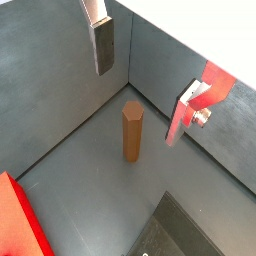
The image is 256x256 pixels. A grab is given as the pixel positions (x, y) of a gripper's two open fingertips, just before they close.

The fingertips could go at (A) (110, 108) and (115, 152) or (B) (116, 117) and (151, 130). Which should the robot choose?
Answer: B

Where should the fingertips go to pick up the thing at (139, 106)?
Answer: [[116, 125], [148, 127]]

